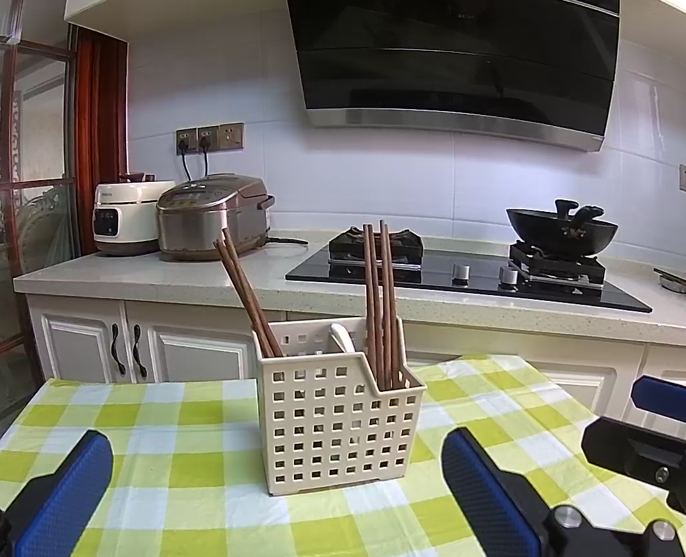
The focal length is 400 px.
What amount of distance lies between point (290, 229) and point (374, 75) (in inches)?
22.07

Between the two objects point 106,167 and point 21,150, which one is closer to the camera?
point 21,150

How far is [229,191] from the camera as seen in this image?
949 millimetres

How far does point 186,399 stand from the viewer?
0.491m

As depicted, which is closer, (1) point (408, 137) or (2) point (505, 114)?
(2) point (505, 114)

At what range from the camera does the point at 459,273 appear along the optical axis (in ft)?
2.509

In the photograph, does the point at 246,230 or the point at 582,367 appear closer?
the point at 582,367

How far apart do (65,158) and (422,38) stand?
4.109ft

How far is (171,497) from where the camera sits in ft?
1.015

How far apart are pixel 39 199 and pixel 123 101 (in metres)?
0.490

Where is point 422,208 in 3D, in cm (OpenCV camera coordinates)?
(25.1, -21.7, 122.1)

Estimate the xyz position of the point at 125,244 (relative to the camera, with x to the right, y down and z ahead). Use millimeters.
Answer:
(-621, -111, 1035)

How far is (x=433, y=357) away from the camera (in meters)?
0.708

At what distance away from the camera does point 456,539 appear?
285 mm

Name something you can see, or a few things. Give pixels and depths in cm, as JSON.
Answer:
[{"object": "black wok", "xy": [561, 229], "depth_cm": 78.9}, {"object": "cream perforated utensil caddy", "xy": [333, 424], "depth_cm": 32.5}, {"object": "counter", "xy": [214, 277], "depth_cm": 79.9}, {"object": "white spoon", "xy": [342, 336], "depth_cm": 37.5}, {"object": "rice cooker", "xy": [211, 213], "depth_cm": 92.5}]

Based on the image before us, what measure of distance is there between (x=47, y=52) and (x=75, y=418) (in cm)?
131.9

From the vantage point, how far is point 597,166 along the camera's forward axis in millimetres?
1095

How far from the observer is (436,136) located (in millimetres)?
1164
